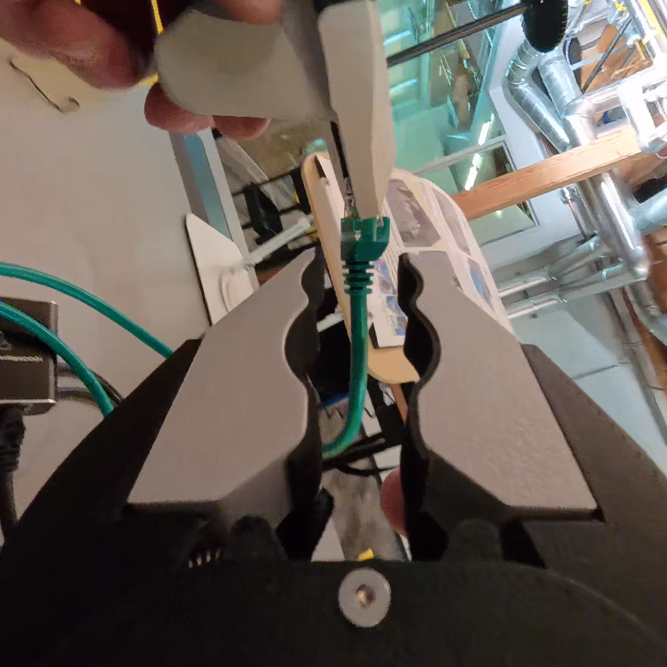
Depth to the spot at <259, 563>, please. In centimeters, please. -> 5.6 cm
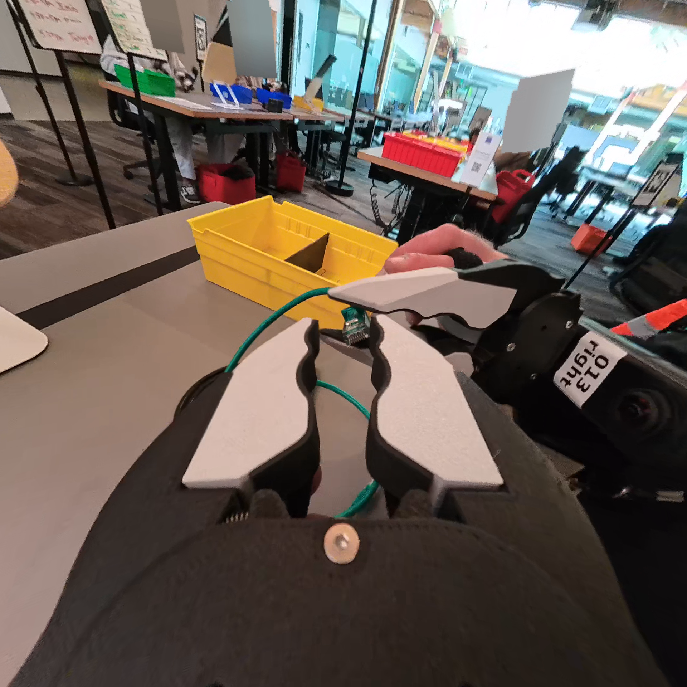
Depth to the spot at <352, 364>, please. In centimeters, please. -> 42.1 cm
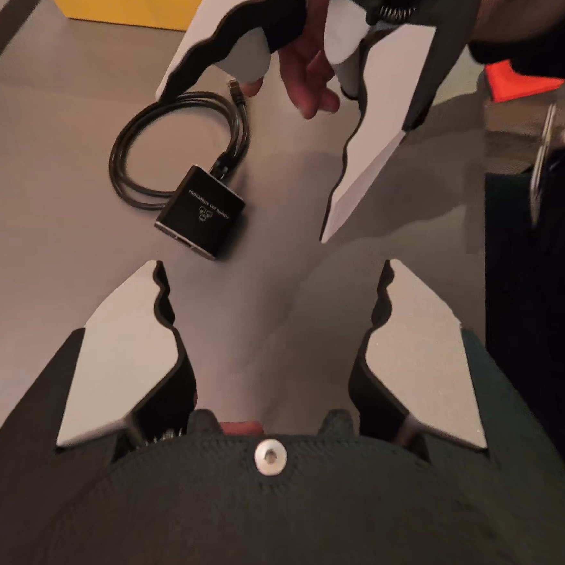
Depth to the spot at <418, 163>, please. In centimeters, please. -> 25.0 cm
